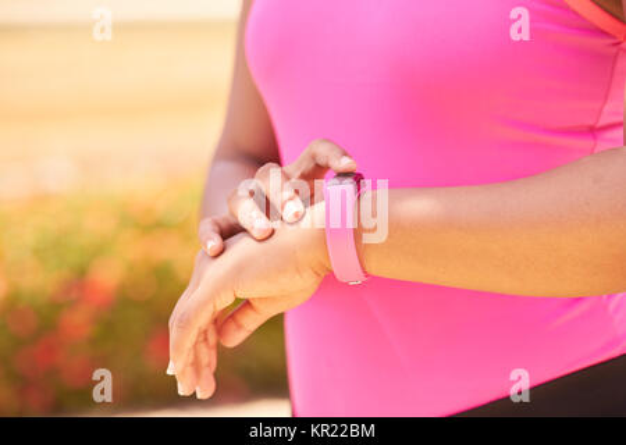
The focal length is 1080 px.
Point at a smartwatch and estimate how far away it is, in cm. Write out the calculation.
Position in the image: (342, 225)
Edges: (341, 173), (345, 281)
Span in the image = sqrt((345 - 341)^2 + (281 - 173)^2) = 108 px
True span ≈ 6.2 cm
Distance from the camera = focal length * true span / span in the image = 1080 * 6.2 / 108 = 62.0 cm
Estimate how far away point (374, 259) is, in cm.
62.0
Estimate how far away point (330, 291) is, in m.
0.695
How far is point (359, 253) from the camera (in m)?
0.617
